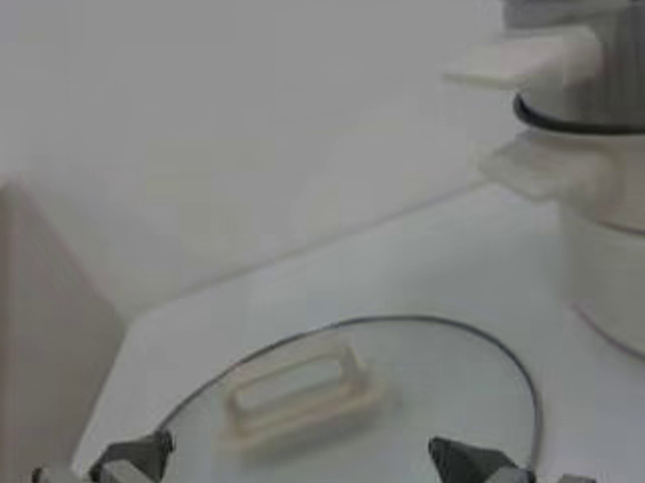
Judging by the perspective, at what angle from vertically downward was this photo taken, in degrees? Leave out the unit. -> 68
